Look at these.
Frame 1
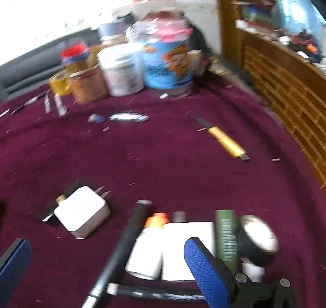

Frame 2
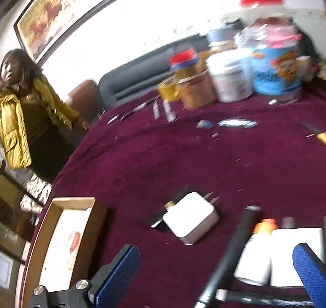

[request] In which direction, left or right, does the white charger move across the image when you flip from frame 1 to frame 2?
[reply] right
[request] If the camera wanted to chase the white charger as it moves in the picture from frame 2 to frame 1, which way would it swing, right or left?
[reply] left
